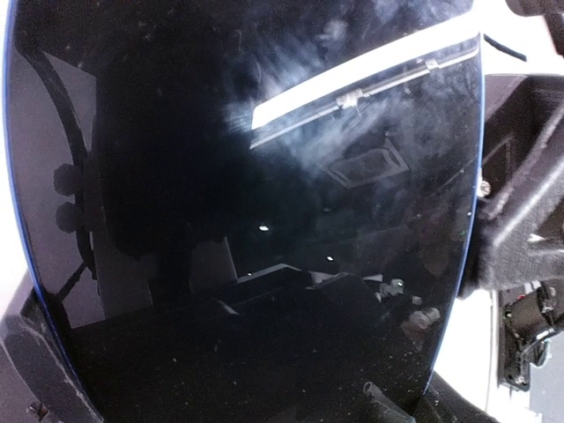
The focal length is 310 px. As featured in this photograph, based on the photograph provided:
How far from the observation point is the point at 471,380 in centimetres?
27.4

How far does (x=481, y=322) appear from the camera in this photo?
1.087 feet

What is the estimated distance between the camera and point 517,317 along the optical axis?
31.9 centimetres

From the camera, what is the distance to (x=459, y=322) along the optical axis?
0.322 metres

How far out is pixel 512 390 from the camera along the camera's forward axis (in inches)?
10.82

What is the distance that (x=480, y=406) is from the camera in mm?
254

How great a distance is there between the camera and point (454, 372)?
275 mm

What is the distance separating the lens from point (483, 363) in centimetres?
29.3

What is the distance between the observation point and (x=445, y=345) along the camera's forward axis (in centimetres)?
29.5
